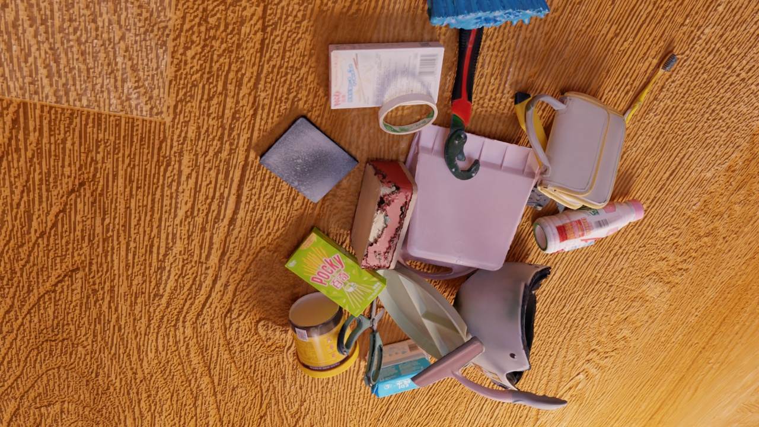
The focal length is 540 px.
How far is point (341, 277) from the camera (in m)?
0.91
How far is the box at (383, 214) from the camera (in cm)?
86.0
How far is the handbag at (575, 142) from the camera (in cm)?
83.0
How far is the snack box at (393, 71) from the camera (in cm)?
75.2
